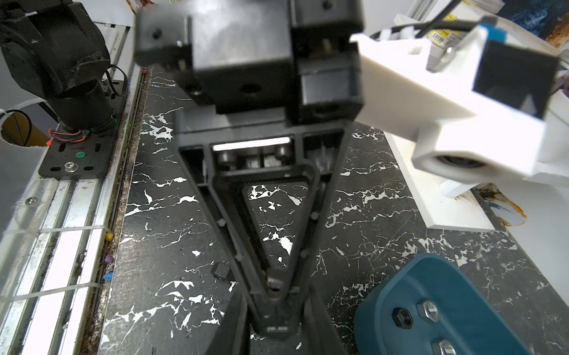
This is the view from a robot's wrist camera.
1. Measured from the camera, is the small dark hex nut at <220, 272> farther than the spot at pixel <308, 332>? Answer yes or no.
Yes
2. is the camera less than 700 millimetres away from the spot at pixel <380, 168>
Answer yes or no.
Yes
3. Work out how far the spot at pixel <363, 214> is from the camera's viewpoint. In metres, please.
0.350 metres
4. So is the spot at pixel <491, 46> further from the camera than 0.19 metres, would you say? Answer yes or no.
No
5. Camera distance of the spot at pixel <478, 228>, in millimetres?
388 millimetres
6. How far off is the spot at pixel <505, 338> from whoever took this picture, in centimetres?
23.1 centimetres
